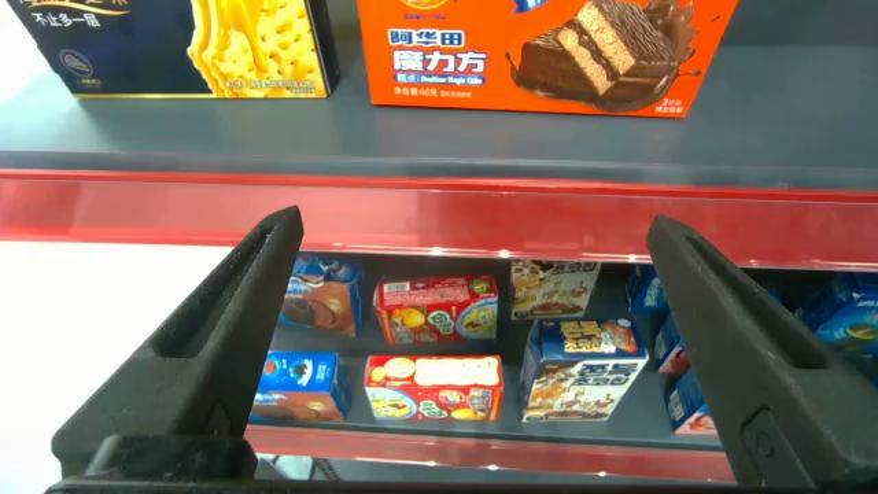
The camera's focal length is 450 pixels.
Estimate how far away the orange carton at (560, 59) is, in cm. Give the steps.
Physical span ≈ 16.9 cm
Endpoints: (366, 59), (711, 59)
Span in pixels = 711 − 366 = 345 px
Distance = focal length × physical span / span in pixels = 450 × 16.9 / 345 = 22.0 cm
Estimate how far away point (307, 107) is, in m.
0.256
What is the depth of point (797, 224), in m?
0.199
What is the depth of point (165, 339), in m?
0.082
